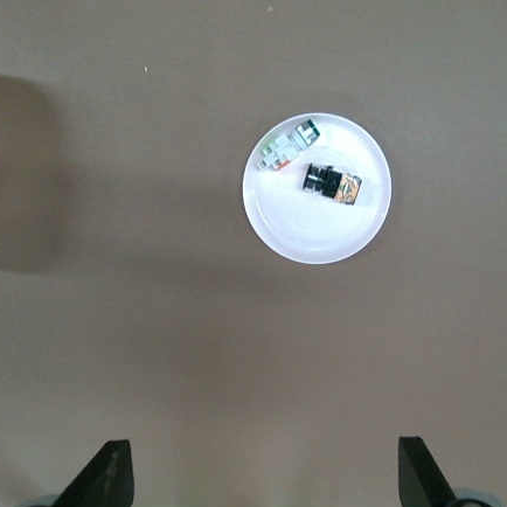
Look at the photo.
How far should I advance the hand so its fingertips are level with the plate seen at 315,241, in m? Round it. It's 0.44 metres.
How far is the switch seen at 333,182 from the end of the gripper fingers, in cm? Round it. Roughly 43 centimetres.
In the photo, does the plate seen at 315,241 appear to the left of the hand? no
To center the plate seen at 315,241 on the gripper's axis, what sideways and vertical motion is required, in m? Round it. The gripper should go 0.04 metres to the right and 0.06 metres up.
